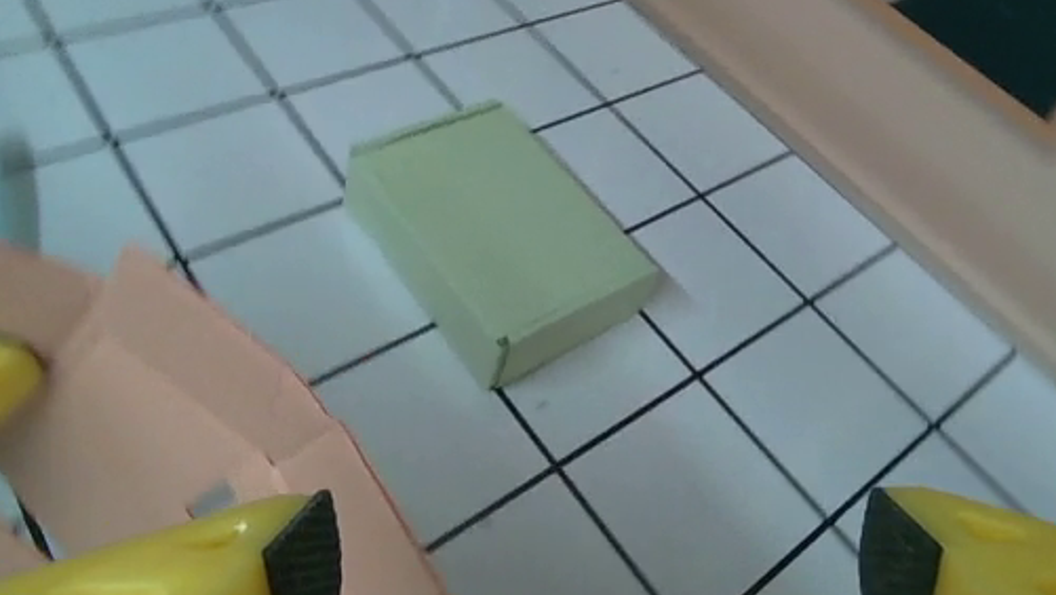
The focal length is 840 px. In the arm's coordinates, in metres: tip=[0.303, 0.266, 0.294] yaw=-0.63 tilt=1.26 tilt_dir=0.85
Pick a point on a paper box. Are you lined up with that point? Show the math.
Paper box: at (163, 412)
Where the gripper would land, going straight down: below the image
Gap right in the image ≈ -0.074 m
Gap up in the image ≈ 0.056 m
Image right, in the arm's axes = (cos(yaw), sin(yaw)) = (cos(-0.63), sin(-0.63)) = (0.808, -0.589)
Image up, in the arm's axes = (-sin(yaw), cos(yaw)) = (0.589, 0.808)
Move = gap right * image right + gap up * image up = -0.074 * (0.808, -0.589) + 0.056 * (0.589, 0.808) = (-0.027, 0.089) m
Target = tip + move = (0.303, 0.266) + (-0.027, 0.089) = (0.276, 0.355) m
Length of the move = sqrt((-0.027)^2 + 0.089^2) = 0.093 m
Lined up (within 0.02 m)? 0.093 >= 0.02, so no
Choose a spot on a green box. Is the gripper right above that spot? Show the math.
Green box: at (523, 269)
Where the gripper would land, going straight down: below the image
Gap right in the image ≈ 0.024 m
Gap up in the image ≈ 0.246 m
Image right, in the arm's axes = (cos(yaw), sin(yaw)) = (cos(-0.63), sin(-0.63)) = (0.808, -0.589)
Image up, in the arm's axes = (-sin(yaw), cos(yaw)) = (0.589, 0.808)
Move = gap right * image right + gap up * image up = 0.024 * (0.808, -0.589) + 0.246 * (0.589, 0.808) = (0.164, 0.185) m
Target = tip + move = (0.303, 0.266) + (0.164, 0.185) = (0.467, 0.451) m
Length of the move = sqrt(0.164^2 + 0.185^2) = 0.247 m
Lined up (within 0.02 m)? 0.247 >= 0.02, so no
